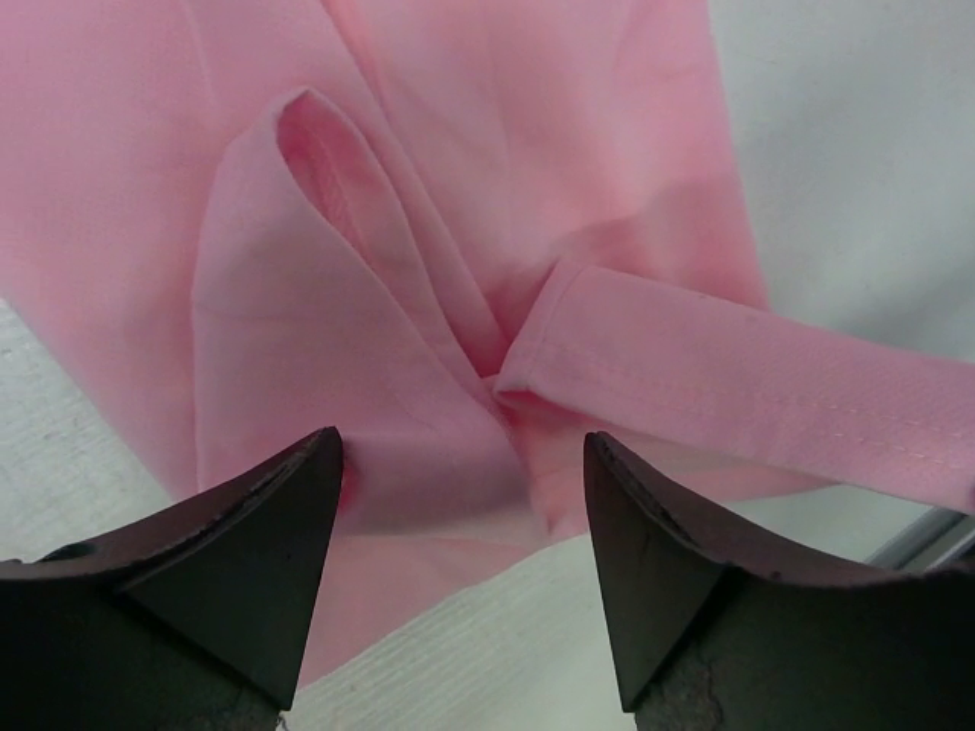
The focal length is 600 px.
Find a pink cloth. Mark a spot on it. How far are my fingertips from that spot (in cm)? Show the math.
Where the fingertips would meet: pixel (464, 441), depth ≈ 14.9 cm
Pink cloth: pixel (442, 229), depth ≈ 17.5 cm
Ahead = object depth - fingertip depth = 17.5 - 14.9 = 2.6 cm
Right of the fingertips ≈ -0.7 cm
Down from the fingertips ≈ -5.9 cm
Total distance = √(ahead² + right² + down²) = √(2.6² + (-0.7)² + (-5.9)²) = 6.5 cm
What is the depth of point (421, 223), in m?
0.17
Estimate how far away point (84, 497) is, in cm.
16.6
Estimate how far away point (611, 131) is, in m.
0.20
